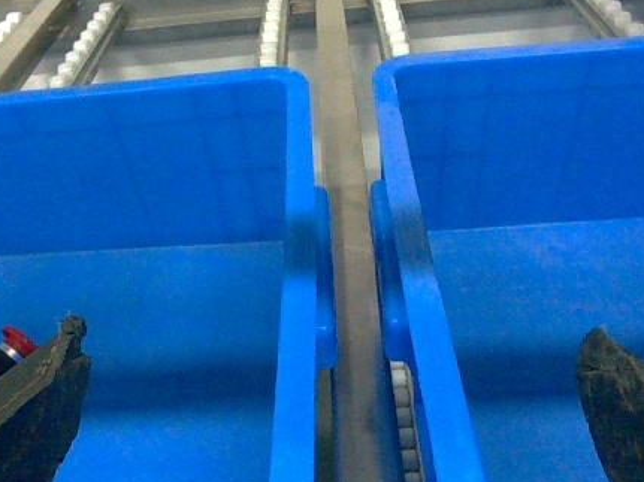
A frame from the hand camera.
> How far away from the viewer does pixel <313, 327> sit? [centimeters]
Roughly 25.8 centimeters from the viewpoint.
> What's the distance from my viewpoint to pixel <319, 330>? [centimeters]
Roughly 27.5 centimeters.
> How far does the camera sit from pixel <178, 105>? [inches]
Pixel <178, 105> sits about 16.2 inches away.
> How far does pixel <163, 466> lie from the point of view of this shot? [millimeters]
The depth is 381 millimeters.
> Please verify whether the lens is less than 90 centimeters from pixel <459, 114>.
yes
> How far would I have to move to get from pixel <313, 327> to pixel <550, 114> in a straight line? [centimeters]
That's roughly 27.0 centimeters.
